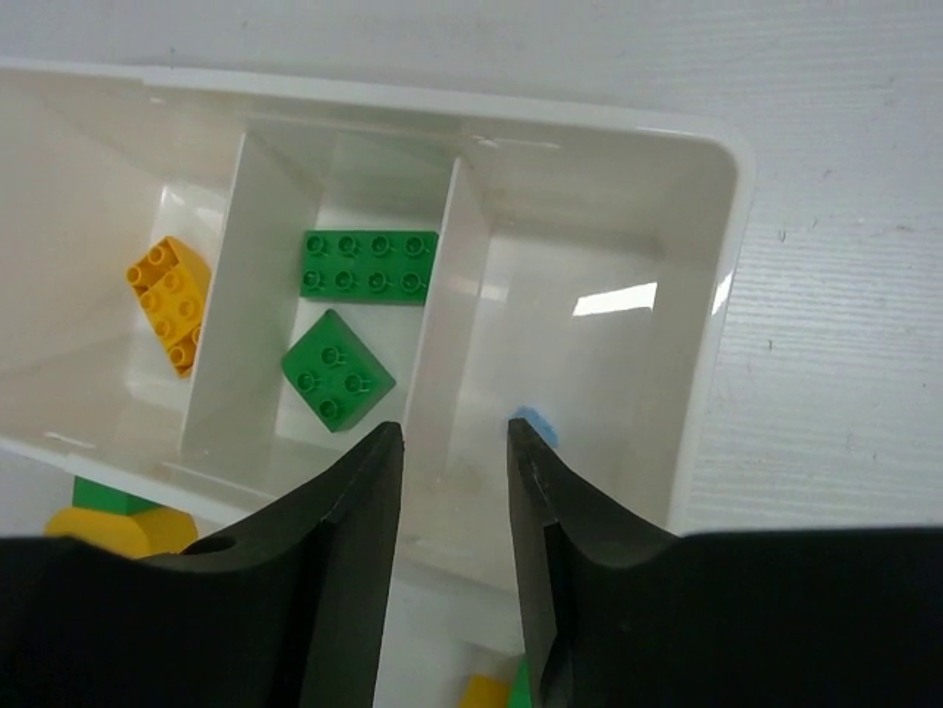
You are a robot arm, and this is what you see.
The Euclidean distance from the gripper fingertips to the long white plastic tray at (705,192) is 101 mm.
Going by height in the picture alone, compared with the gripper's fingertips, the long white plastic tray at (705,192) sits higher.
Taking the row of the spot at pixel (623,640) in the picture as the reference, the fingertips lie above it.
